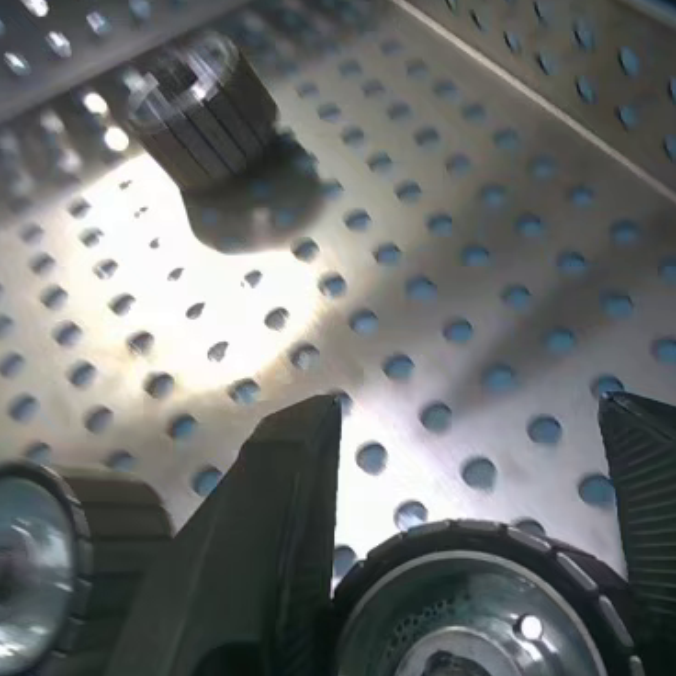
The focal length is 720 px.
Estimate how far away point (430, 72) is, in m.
0.208
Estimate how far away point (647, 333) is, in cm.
14.6
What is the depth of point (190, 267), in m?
0.182
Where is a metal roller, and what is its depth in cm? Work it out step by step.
Pixel: (202, 114)
Opposite edges: (149, 153), (253, 72)
Span in pixels = √((253 − 149)² + (153 − 72)²) = 132 px
True span ≈ 3.5 cm
Distance = focal length × true span ÷ span in pixels = 720 × 3.5 ÷ 132 = 19.1 cm
